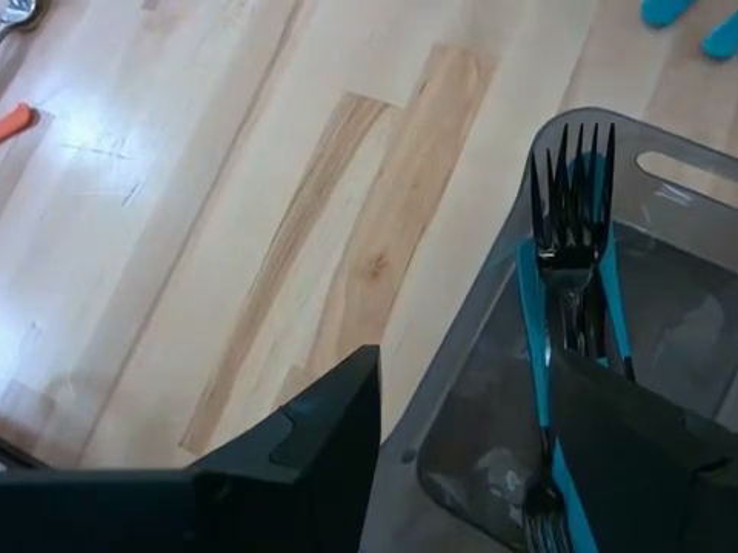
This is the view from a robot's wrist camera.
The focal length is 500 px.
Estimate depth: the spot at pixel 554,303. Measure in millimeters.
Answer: The camera is 232 millimeters from the spot at pixel 554,303.
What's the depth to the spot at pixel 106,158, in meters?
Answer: It's roughly 0.355 meters from the lens.
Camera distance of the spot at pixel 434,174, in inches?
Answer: Approximately 11.4 inches.
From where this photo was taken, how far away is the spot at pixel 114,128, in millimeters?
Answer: About 358 millimeters.
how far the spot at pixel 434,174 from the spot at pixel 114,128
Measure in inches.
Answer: That's roughly 8.9 inches.
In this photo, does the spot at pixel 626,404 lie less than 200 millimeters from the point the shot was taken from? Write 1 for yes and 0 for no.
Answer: 1
